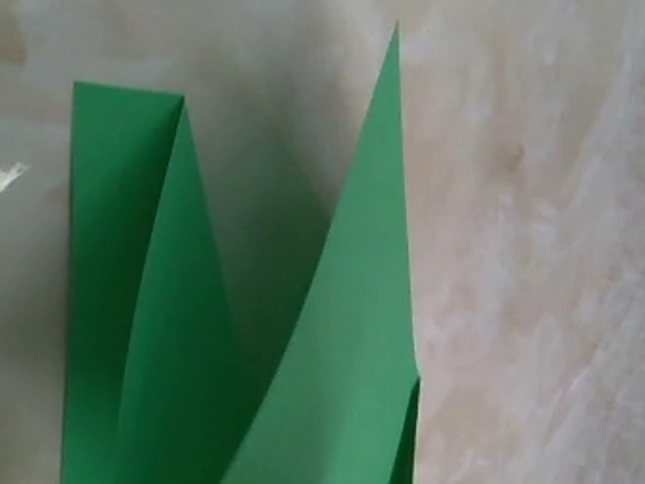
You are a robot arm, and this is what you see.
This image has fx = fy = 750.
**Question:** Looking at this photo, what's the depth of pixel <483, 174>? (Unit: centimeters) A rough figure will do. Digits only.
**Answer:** 20

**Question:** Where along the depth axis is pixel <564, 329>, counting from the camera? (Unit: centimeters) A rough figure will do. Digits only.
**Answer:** 27

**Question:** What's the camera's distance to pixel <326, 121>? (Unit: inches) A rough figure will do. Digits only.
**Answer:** 6

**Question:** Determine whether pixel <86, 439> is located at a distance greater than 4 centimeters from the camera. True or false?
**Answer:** true

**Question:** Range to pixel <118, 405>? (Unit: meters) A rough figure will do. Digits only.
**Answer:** 0.11

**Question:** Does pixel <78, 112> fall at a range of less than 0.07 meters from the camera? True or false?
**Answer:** false

